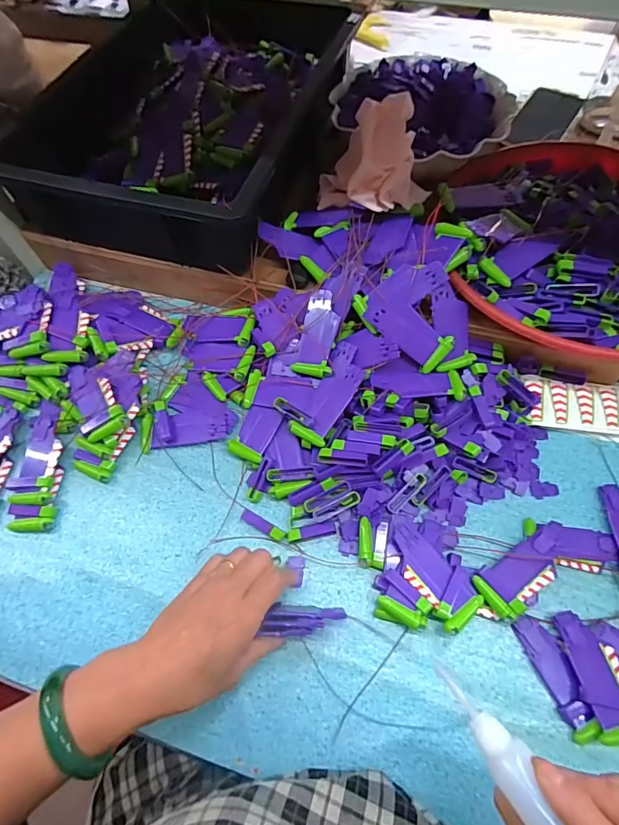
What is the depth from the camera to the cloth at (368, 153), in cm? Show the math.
Opposite edges: (385, 97), (385, 212)
True size parallel to the image plane ≈ 12.0 cm
Size in the image = 212 − 97 = 115 px
Focal length ≈ 450 px
Distance from the camera = focal length × true size / size in the image = 450 × 12.0 / 115 = 47.0 cm
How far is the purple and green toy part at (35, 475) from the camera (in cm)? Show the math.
Opposite edges: (47, 401), (26, 533)
True size parallel to the image plane ≈ 13.6 cm
Size in the image = √((47 − 26)² + (533 − 401)²) = 134 px
Distance from the camera = focal length × true size / size in the image = 450 × 13.6 / 134 = 45.7 cm
